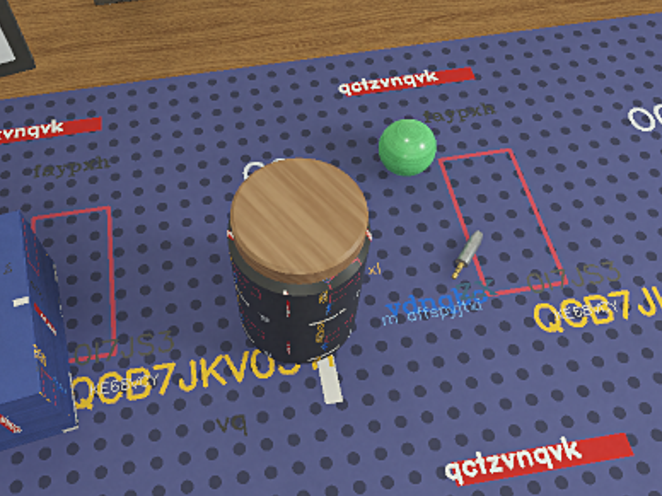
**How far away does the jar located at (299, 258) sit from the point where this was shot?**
The camera is 33.6 centimetres from the jar located at (299, 258).

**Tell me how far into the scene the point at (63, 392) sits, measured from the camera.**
The camera is 39.9 centimetres from the point at (63, 392).

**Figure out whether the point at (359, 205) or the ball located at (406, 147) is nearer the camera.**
The point at (359, 205), it seems.

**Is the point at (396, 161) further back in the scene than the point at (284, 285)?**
yes

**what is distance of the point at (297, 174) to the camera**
Approximately 36.2 centimetres.

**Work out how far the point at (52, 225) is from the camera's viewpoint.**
Somewhere near 48.6 centimetres.

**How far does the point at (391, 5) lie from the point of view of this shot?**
182.6 centimetres or so.

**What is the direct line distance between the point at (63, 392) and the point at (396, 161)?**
It's about 27.7 centimetres.

